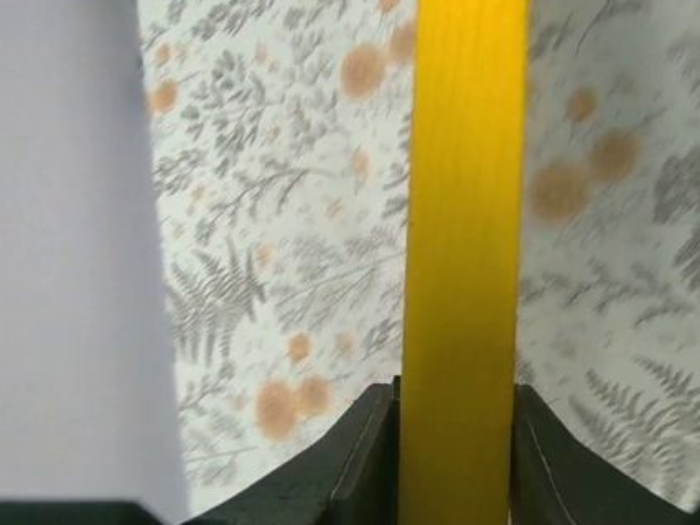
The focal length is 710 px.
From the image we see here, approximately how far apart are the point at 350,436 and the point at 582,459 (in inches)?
1.38

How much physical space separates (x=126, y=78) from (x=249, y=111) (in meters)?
0.208

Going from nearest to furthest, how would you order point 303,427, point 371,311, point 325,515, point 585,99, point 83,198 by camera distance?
point 325,515 → point 585,99 → point 371,311 → point 303,427 → point 83,198

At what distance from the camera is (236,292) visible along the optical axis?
599 millimetres

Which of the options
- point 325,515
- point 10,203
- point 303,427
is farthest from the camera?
point 10,203

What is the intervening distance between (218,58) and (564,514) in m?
0.602

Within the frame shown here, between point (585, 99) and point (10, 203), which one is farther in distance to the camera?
point (10, 203)

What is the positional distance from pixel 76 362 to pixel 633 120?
0.493 meters

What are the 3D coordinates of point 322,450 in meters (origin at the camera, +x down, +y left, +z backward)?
(0.027, 0.004, -0.102)

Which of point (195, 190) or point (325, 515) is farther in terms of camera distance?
point (195, 190)

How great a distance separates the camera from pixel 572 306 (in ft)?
1.347

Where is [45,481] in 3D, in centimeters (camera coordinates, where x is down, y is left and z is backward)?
(17.6, 23.9, -60.0)

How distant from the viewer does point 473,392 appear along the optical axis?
118 millimetres

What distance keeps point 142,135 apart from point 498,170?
67.4cm

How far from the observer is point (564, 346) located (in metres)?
0.412

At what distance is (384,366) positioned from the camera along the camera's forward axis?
1.638 ft

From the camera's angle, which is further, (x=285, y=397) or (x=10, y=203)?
(x=10, y=203)

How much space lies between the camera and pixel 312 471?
0.094m

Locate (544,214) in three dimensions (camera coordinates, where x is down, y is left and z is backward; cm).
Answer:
(-3.0, -12.0, -42.6)

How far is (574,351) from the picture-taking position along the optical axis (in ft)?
1.338

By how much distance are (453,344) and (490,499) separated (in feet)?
0.089

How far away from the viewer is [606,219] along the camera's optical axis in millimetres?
399

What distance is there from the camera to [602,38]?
40.8cm
